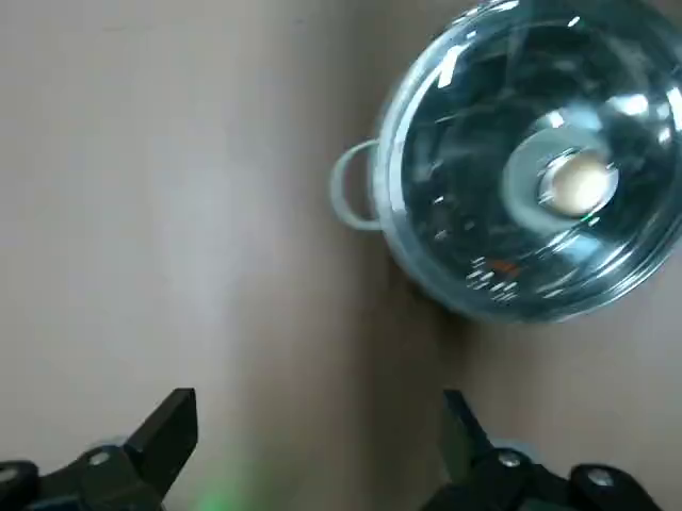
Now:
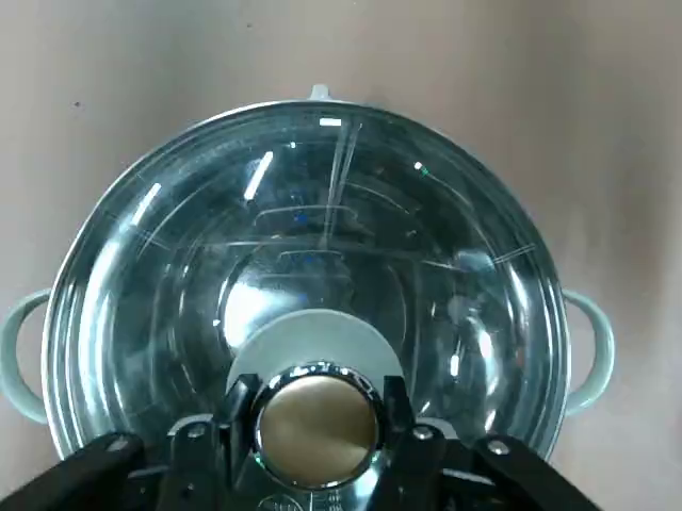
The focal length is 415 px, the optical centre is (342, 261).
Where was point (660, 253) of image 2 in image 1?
out of view
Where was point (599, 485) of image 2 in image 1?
out of view
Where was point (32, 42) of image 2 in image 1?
out of view
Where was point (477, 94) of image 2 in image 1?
out of view
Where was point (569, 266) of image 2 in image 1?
out of view
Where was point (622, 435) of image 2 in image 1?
out of view
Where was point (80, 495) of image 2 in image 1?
on the gripper
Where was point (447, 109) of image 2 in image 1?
out of view
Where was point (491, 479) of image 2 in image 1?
on the gripper
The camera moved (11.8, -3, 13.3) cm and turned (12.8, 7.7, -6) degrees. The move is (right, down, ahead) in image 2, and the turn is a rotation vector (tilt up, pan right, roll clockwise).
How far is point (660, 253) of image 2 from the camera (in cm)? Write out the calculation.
In image 1: out of view, so can't triangulate
Estimated depth ~ 33.4 cm
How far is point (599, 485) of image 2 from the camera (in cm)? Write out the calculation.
In image 1: out of view, so can't triangulate
Estimated depth ~ 34.3 cm
